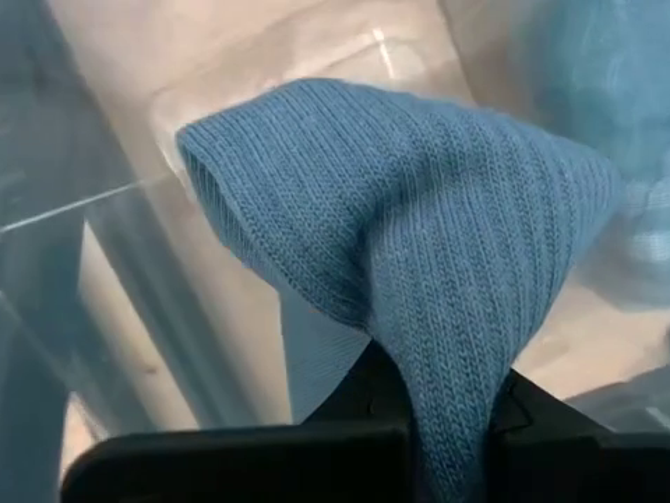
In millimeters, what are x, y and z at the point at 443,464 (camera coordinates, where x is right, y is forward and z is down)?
(17, 68, 33)

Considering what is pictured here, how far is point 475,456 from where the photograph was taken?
0.06m

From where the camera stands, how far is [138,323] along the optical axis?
26.3 centimetres

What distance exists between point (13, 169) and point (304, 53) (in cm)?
16.3

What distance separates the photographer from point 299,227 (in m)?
0.09

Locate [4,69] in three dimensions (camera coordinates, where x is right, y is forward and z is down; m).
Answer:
(-0.159, 0.235, -0.088)

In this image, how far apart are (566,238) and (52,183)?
0.828 ft

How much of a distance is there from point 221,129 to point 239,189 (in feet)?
0.05

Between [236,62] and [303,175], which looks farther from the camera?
[236,62]

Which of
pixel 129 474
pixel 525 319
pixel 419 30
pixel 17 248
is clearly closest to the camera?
pixel 129 474

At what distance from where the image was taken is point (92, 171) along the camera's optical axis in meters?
0.24

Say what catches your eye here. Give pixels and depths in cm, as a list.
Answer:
- blue knitted cloth (404, 210): 8.7 cm

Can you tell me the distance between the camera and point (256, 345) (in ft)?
0.84

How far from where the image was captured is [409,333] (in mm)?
77

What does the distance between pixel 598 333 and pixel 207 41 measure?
0.25 meters

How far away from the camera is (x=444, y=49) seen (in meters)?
0.21

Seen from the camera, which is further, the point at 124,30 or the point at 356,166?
the point at 124,30

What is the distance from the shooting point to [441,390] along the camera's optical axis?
0.07m
